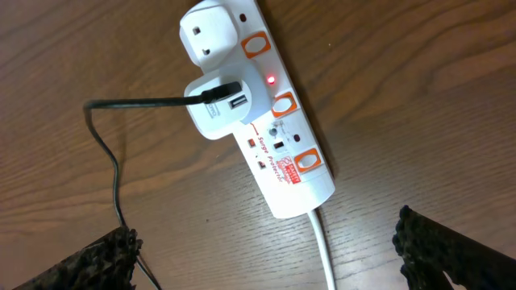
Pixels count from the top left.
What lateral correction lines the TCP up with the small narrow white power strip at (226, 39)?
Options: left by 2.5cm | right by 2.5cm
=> left by 2.5cm
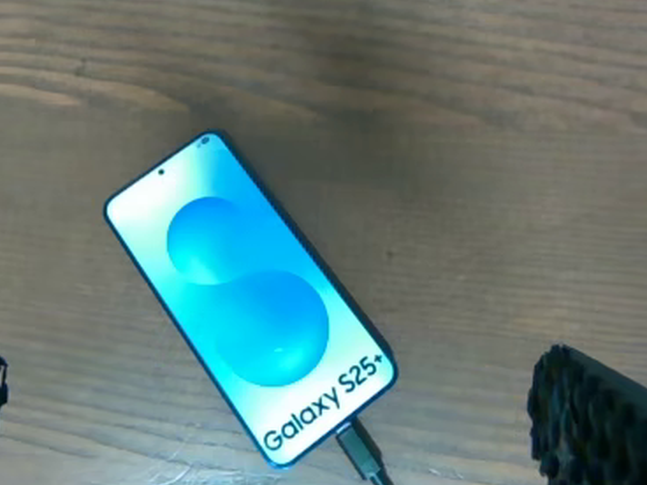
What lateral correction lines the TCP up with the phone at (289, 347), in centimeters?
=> Right by 1.2cm.
